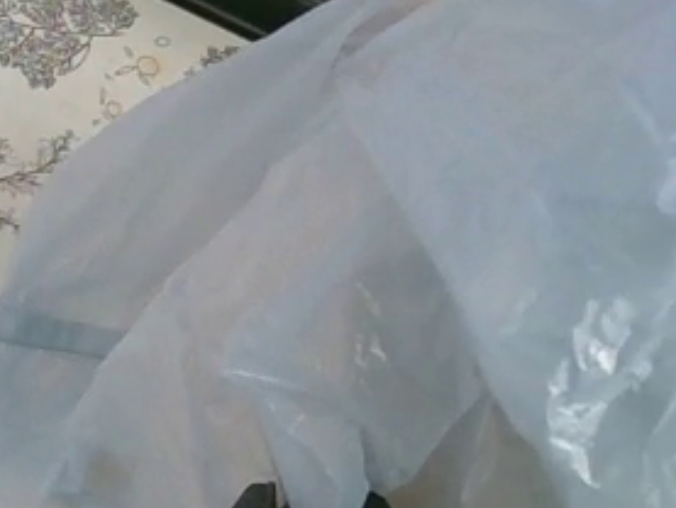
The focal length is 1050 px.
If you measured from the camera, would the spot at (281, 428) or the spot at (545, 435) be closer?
The spot at (545, 435)
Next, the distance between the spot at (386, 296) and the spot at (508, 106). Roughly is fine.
Roughly 0.03 metres
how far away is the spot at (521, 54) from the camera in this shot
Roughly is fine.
Roughly 0.13 metres
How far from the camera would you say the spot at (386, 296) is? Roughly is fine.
Roughly 0.13 metres
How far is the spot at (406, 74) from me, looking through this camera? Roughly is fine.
Roughly 0.14 metres
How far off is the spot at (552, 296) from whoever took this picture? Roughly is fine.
Roughly 0.11 metres
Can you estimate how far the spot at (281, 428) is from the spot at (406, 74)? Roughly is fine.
Roughly 0.05 metres
